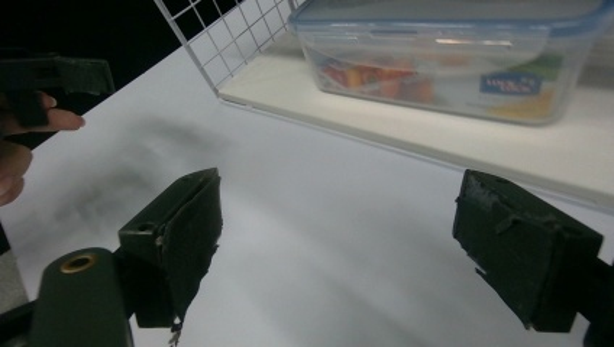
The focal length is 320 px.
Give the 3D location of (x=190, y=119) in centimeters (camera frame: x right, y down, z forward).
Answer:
(-13.1, -6.1, 35.4)

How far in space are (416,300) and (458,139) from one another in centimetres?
10.6

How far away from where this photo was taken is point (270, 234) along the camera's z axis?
21.5cm

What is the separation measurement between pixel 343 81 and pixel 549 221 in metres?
0.21

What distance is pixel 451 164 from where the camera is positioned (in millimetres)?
203

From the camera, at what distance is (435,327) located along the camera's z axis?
15.0cm

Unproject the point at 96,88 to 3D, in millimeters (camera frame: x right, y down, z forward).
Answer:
(-157, -63, 234)

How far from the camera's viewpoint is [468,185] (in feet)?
0.27

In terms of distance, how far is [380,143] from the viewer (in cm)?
23.6

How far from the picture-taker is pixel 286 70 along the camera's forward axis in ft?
1.09

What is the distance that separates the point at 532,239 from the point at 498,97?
5.90 inches

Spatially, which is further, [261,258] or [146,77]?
[146,77]

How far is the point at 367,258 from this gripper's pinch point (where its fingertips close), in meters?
0.09

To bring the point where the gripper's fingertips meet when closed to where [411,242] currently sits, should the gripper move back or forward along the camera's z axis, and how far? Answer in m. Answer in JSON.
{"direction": "forward", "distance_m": 0.069}

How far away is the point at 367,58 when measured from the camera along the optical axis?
215 millimetres

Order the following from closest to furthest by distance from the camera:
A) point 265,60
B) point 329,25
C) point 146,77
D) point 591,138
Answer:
point 591,138 → point 329,25 → point 265,60 → point 146,77

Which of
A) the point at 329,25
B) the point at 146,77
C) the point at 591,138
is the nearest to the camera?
the point at 591,138

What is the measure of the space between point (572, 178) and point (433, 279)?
0.09 meters

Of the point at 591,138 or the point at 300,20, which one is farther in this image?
the point at 300,20

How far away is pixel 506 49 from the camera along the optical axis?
15.5 cm

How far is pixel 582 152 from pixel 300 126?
195 mm

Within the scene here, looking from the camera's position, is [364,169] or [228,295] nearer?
[228,295]

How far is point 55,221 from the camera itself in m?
0.30

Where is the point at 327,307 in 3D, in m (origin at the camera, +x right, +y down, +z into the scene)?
(0.012, 0.074, 0.172)

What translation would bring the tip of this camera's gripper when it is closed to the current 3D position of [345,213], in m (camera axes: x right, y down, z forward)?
(0.017, 0.020, 0.096)

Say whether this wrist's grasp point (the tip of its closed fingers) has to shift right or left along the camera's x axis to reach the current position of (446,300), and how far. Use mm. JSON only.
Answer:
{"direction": "right", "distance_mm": 61}

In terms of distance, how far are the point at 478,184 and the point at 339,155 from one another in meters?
0.17
